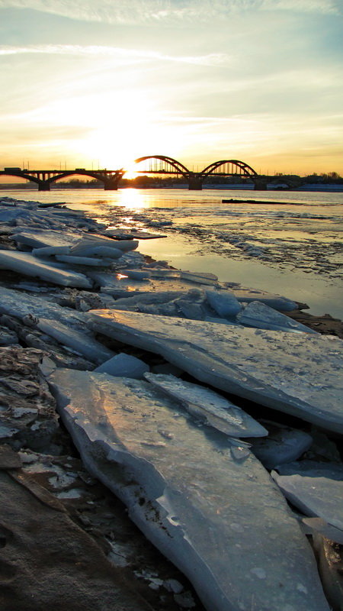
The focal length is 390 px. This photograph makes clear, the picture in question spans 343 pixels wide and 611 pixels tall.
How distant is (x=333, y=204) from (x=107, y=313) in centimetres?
3263

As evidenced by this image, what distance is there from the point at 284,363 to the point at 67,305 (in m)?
2.42

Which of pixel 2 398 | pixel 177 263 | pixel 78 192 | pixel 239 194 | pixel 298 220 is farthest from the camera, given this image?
pixel 78 192

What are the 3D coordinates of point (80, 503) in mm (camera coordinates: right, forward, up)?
(-320, 1383, -696)

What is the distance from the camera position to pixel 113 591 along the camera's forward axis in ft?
3.49

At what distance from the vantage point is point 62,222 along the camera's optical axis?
12.1 metres

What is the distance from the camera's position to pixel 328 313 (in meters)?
4.35

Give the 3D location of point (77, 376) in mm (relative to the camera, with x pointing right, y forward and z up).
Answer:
(-525, 2191, -393)

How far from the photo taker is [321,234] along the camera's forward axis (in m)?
11.8

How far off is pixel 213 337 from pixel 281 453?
1.04 m

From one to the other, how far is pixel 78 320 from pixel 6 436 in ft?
5.60

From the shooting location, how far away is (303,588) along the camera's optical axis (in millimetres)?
1062

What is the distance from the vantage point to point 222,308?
3.66m

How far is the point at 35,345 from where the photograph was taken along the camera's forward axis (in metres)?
2.65

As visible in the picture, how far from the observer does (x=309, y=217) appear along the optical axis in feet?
61.0

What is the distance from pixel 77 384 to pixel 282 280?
175 inches

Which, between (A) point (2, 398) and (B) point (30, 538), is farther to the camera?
(A) point (2, 398)

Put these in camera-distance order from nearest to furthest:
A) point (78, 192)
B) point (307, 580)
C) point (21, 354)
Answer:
point (307, 580) → point (21, 354) → point (78, 192)

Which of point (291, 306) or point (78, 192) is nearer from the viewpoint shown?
point (291, 306)

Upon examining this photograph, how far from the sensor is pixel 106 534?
4.19 ft

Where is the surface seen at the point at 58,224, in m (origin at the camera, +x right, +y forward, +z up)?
(-3.22, 11.20, 2.31)

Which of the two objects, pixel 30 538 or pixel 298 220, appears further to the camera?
pixel 298 220

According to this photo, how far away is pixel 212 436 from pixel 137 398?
1.54 ft
